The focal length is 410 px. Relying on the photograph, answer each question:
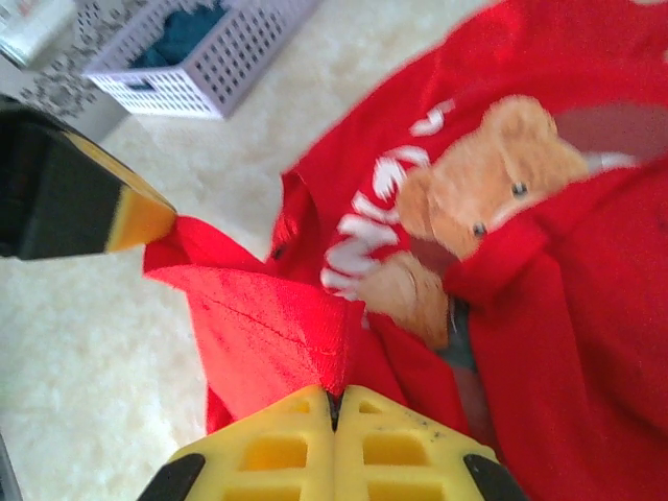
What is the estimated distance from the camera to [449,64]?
0.353 meters

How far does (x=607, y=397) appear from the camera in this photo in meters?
0.186

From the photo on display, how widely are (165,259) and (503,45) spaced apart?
31.7 cm

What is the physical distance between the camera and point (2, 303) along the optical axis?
0.491 m

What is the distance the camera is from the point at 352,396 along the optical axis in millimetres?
84

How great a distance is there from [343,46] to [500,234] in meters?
0.364

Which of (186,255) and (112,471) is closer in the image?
(186,255)

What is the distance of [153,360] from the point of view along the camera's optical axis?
34.2 centimetres

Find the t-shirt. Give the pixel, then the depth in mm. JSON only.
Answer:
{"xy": [266, 334], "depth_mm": 127}

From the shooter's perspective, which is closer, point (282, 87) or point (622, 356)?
point (622, 356)

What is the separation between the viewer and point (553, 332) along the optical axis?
196 millimetres

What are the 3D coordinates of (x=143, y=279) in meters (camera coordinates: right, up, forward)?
(-0.189, -0.024, 0.405)

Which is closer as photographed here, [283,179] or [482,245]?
[482,245]

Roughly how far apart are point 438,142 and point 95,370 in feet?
1.143

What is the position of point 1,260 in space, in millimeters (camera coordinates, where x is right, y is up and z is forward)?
(-453, -7, 553)

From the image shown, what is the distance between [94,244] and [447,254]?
206mm

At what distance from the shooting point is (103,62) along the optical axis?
0.592 metres

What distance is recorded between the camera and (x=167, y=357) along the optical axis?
0.337 metres
